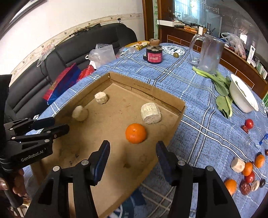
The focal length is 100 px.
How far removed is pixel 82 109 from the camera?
0.20 metres

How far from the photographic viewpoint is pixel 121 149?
0.17 meters

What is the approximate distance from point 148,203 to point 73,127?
20.8 centimetres

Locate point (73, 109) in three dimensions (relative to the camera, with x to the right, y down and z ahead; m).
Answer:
(-0.138, -0.016, 0.214)

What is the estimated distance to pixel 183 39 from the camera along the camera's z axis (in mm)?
675

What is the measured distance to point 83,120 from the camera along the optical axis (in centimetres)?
20.8

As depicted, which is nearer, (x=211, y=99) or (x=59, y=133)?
(x=59, y=133)

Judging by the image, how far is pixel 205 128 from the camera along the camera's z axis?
17.5 cm

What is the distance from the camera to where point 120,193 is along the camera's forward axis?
12.5 cm

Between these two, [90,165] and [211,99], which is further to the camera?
[211,99]

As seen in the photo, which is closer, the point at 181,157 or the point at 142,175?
the point at 142,175

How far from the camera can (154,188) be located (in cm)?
12.7

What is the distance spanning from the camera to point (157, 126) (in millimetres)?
187

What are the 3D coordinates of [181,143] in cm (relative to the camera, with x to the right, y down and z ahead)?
(8.7, 5.0, 16.4)

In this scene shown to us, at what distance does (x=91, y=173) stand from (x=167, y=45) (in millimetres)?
593

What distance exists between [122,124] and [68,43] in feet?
3.44

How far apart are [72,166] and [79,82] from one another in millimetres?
258
